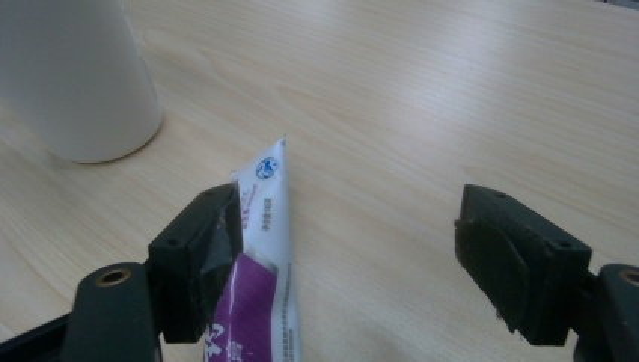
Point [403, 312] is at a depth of 148 mm.
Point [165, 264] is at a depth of 66 mm.
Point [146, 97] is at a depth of 197 mm.
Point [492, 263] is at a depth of 80 mm.
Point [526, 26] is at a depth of 332 mm.
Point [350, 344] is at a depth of 139 mm.
